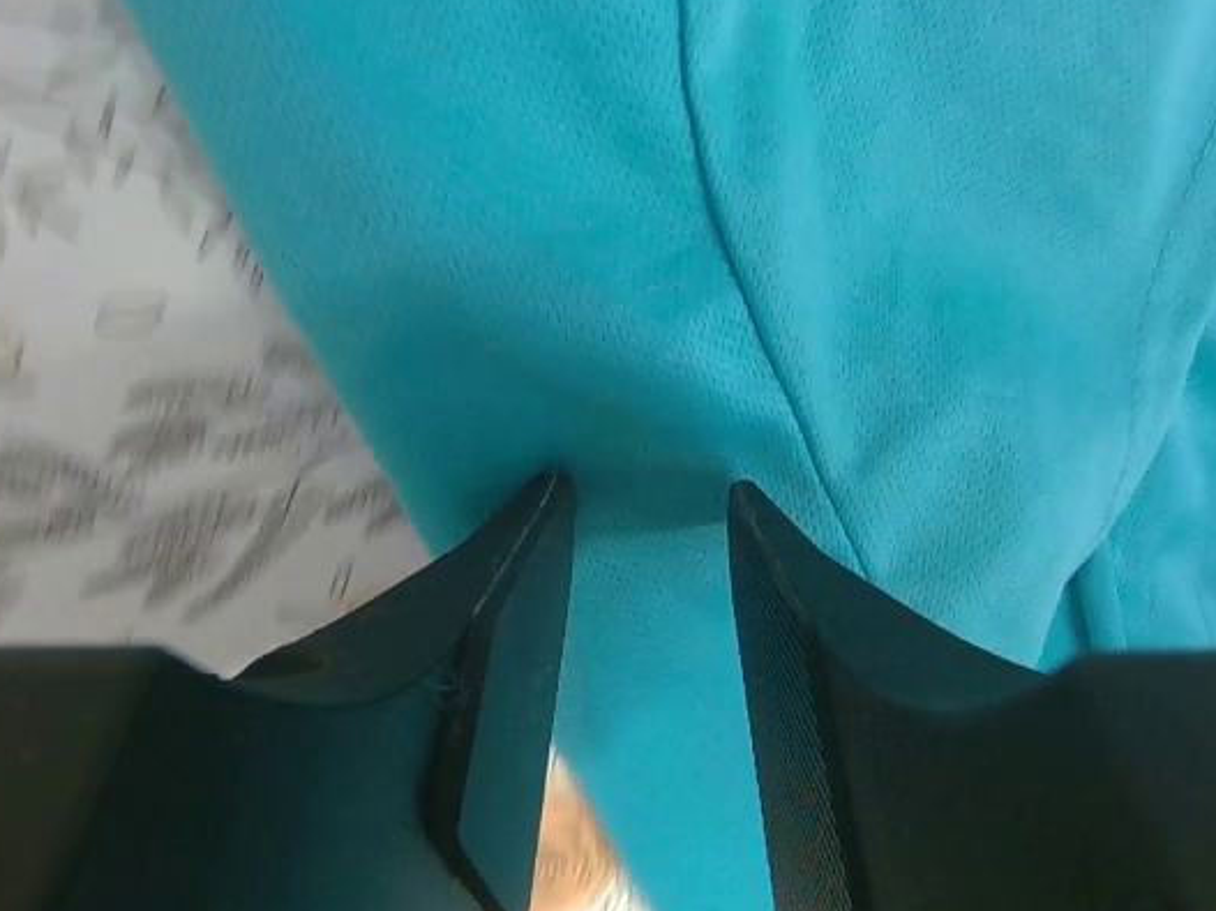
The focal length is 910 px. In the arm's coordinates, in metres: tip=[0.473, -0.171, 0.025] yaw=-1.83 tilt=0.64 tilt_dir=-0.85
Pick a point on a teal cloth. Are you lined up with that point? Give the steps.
Teal cloth: at (824, 164)
Where the gripper would land, going straight down: (633, 485)
Gap right in the image ≈ 0.032 m
Gap up in the image ≈ 0.052 m
Image right, in the arm's axes = (cos(yaw), sin(yaw)) = (cos(-1.83), sin(-1.83)) = (-0.256, -0.967)
Image up, in the arm's axes = (-sin(yaw), cos(yaw)) = (0.967, -0.256)
Move = gap right × image right + gap up × image up = 0.032 × (-0.256, -0.967) + 0.052 × (0.967, -0.256) = (0.042, -0.044) m
Target = tip + move = (0.473, -0.171) + (0.042, -0.044) = (0.515, -0.215) m
Distance to move = √(0.042² + (-0.044)²) = 0.061 m
Lined up (within 0.02 m)? 0.061 ≥ 0.02, so no
